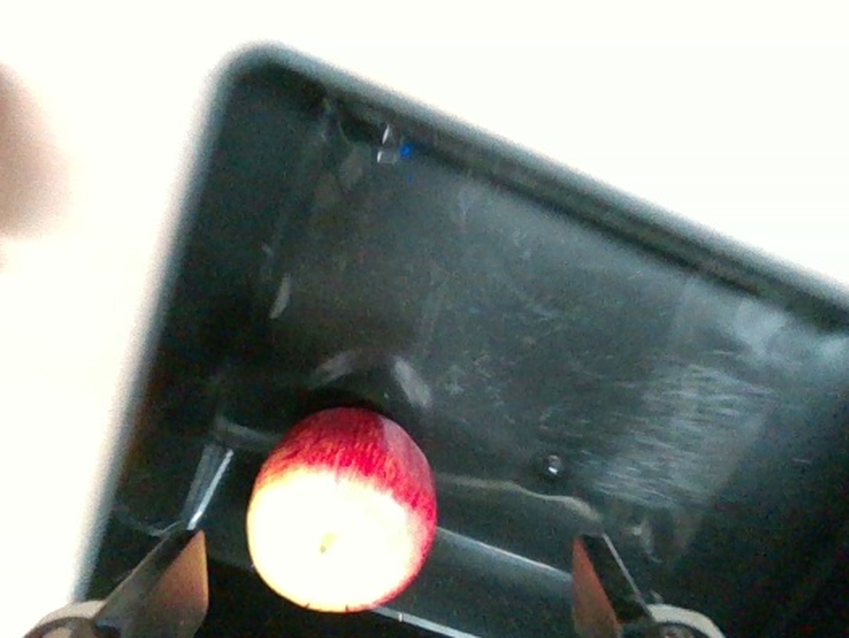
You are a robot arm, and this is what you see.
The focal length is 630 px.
<question>How much jaw opening does the apple require (centimetres)?</question>
<answer>7.1 cm</answer>
<question>the apple vs the black box, which is further away</question>
<answer>The black box</answer>
